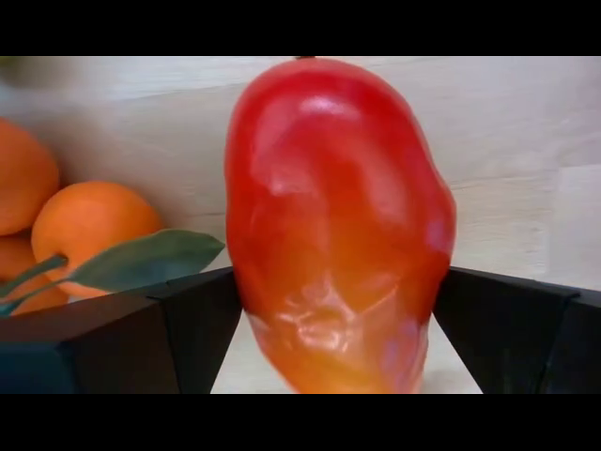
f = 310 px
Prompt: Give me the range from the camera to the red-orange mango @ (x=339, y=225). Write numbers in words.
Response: seventy-four millimetres

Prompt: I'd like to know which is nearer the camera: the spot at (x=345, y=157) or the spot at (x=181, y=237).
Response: the spot at (x=345, y=157)

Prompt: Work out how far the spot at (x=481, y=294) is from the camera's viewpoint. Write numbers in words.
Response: seventy-seven millimetres

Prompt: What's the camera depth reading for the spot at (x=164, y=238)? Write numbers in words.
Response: ninety-six millimetres

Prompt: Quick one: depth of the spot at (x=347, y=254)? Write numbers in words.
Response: seventy-five millimetres

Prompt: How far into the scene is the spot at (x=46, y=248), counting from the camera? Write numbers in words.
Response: ninety-one millimetres

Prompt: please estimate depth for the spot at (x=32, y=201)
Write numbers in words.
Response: ninety-three millimetres

